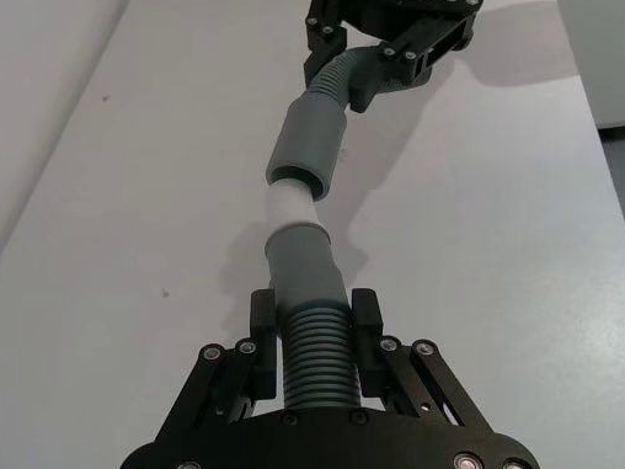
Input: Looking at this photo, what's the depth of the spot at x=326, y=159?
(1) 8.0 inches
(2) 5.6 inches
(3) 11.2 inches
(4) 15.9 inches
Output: (1)
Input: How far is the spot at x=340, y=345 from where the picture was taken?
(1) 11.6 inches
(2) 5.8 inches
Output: (2)
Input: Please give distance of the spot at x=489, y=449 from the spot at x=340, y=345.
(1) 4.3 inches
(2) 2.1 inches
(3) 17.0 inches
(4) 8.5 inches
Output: (2)
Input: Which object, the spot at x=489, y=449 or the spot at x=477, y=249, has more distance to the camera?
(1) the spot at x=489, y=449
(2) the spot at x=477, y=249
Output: (2)
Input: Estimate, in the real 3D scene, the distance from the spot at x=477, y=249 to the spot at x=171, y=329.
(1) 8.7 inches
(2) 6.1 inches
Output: (1)
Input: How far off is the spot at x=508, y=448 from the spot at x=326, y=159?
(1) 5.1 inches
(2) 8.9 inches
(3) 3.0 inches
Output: (1)
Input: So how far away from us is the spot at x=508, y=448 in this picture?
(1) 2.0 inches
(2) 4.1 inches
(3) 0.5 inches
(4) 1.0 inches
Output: (2)
